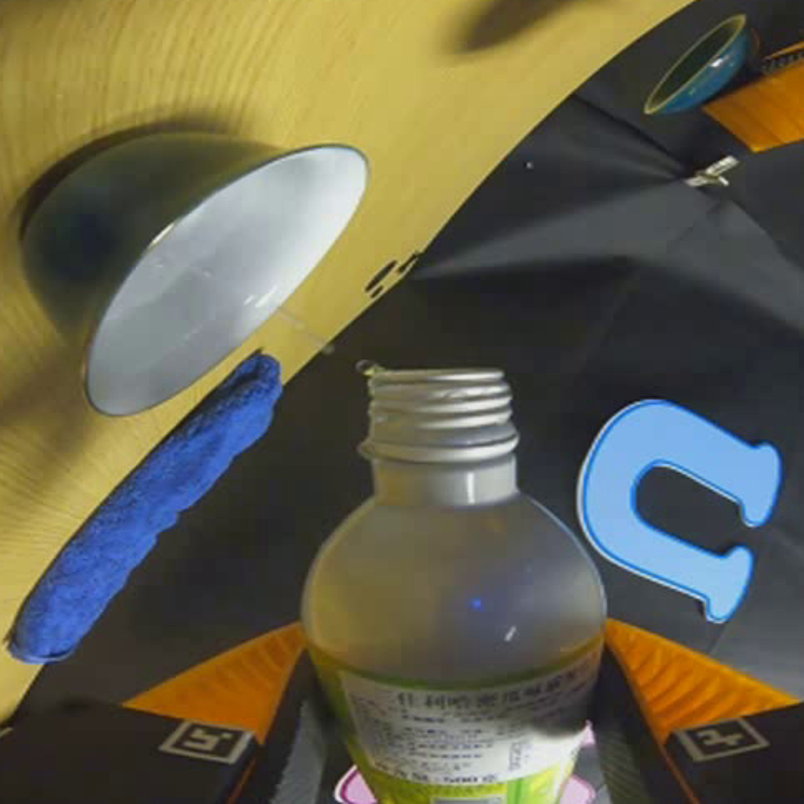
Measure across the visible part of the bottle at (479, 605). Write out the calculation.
True span ≈ 6.1 cm
Edge pixels: (304, 598), (604, 610)
Span in the image = √((604 - 304)² + (610 - 598)²) = 300 px
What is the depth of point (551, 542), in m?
0.106
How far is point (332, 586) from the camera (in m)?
0.104
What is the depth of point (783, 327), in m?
0.589
